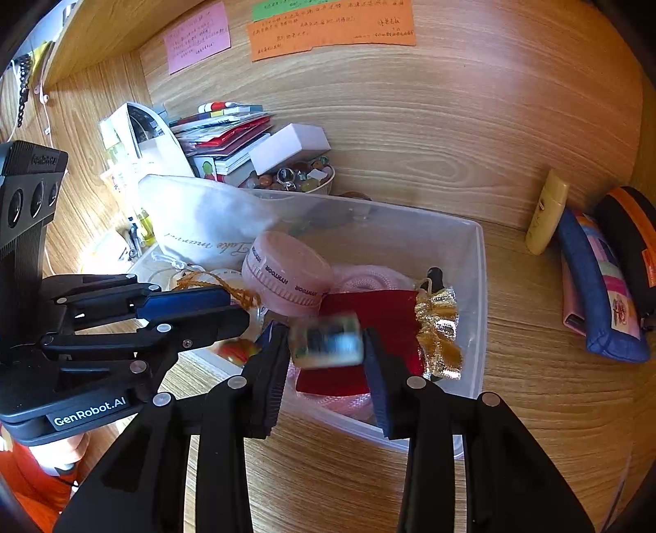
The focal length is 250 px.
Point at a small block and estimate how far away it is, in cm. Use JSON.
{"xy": [326, 342], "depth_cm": 10.8}
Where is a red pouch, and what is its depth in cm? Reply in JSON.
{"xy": [369, 312], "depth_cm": 15.0}
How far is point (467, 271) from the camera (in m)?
0.166
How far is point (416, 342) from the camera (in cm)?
11.8
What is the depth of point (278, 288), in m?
0.148
